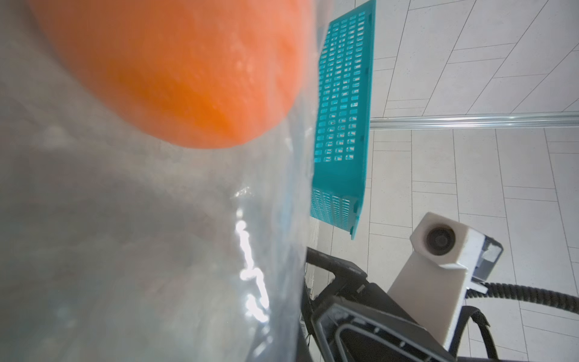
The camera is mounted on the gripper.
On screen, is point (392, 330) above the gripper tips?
no
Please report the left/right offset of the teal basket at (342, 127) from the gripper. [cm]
8.0 to the right
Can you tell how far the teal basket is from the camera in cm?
26.2
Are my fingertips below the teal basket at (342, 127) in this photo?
yes
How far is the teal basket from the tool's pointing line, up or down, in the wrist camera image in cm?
3.7 up
